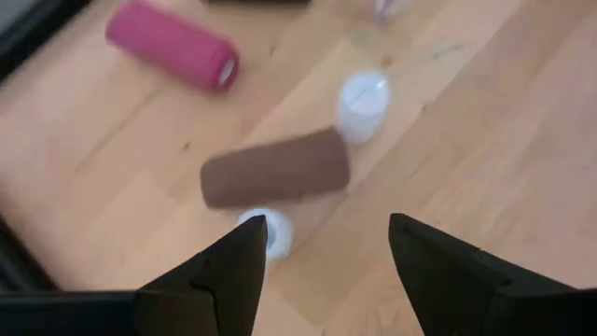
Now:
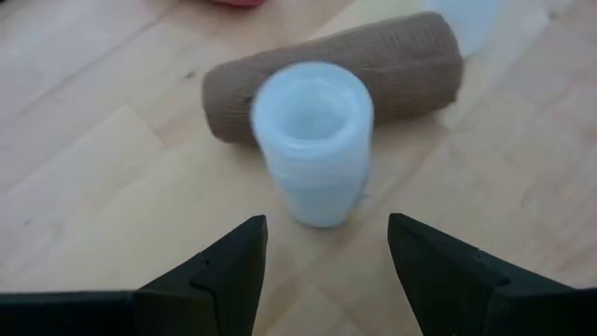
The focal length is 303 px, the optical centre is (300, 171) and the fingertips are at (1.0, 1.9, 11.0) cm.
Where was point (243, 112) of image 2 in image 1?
[226, 193]
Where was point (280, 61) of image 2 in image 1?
[245, 158]
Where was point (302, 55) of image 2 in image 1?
[259, 155]
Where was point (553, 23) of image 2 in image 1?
[423, 115]
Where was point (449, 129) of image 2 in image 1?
[349, 194]
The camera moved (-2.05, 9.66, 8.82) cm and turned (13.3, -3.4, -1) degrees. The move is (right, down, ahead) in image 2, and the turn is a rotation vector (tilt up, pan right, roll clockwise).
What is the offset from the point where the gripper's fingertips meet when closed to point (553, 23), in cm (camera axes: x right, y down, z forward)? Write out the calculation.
In image 1: (423, 115)
Lens distortion: small
Without the rotation = (423, 115) rotated by (-13.3, 3.4, 1) degrees = (443, 188)
Parallax in y = 188 - 23 = 165 px
Pixels from centre = 188 - 171 = 17 px
Depth = (focal length × move down - pixels from centre × move ahead) / parallax = (303 × 9.66 - 17 × 8.82) / 165 = (2926.98 - 149.94) / 165 = 2777.04 / 165 = 16.8 cm
Right of the camera ≈ 14.2 cm
Down from the camera ≈ -8.3 cm
From the fingertips = (right, down, depth) - fingertips = (14.2, -8.3, 16.8) - (1.0, 1.9, 11.0) = (13.2, -10.2, 5.8) cm
If I closed now, would that point be between the fingertips? no
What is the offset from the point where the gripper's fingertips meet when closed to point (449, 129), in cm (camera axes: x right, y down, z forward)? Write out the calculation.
In image 1: (349, 194)
Lens distortion: small
Without the rotation = (349, 194) rotated by (-13.3, 3.4, 1) degrees = (369, 269)
Parallax in y = 269 - 129 = 140 px
Pixels from centre = 269 - 171 = 98 px
Depth = (focal length × move down - pixels from centre × move ahead) / parallax = (303 × 9.66 - 98 × 8.82) / 140 = (2926.98 - 864.36) / 140 = 2062.62 / 140 = 14.7 cm
Right of the camera = (x - centre x) × depth / focal length = (449 - 300) × 14.7 / 303 = 7.2 cm
Down from the camera = (y - centre y) × depth / focal length = (129 - 171) × 14.7 / 303 = -2.0 cm
From the fingertips = (right, down, depth) - fingertips = (7.2, -2.0, 14.7) - (1.0, 1.9, 11.0) = (6.2, -3.9, 3.7) cm
If I closed now, would that point be between the fingertips? no
